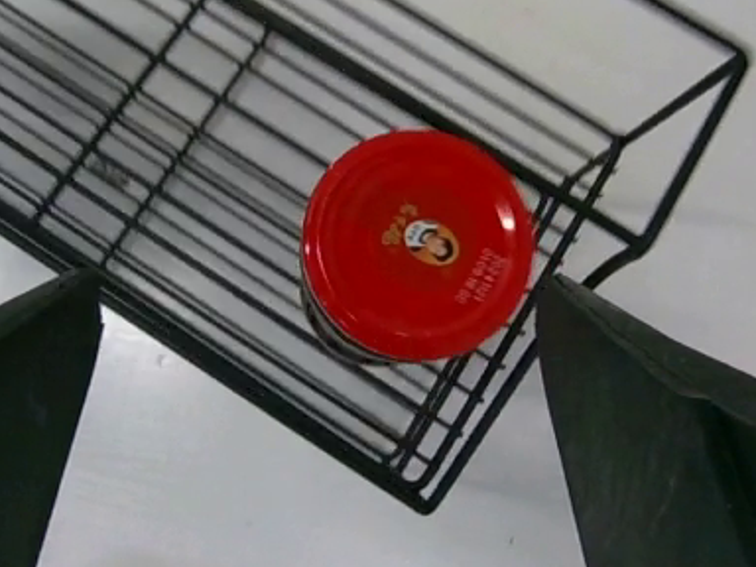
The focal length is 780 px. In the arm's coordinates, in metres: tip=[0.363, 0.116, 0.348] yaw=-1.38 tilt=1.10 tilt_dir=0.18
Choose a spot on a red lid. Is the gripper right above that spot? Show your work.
Red lid: at (418, 241)
Where the gripper would land: (318, 313)
Gap right in the picture ≈ 0.027 m
Gap up in the picture ≈ 0.020 m
Picture right, in the arm's axes = (cos(yaw), sin(yaw)) = (cos(-1.38), sin(-1.38)) = (0.190, -0.982)
Picture up, in the arm's axes = (-sin(yaw), cos(yaw)) = (0.982, 0.190)
Move = gap right × picture right + gap up × picture up = 0.027 × (0.190, -0.982) + 0.020 × (0.982, 0.190) = (0.025, -0.023) m
Goal = tip + move = (0.363, 0.116) + (0.025, -0.023) = (0.388, 0.093) m
Distance to move = √(0.025² + (-0.023)²) = 0.034 m
Lined up (within 0.02 m)? 0.034 ≥ 0.02, so no
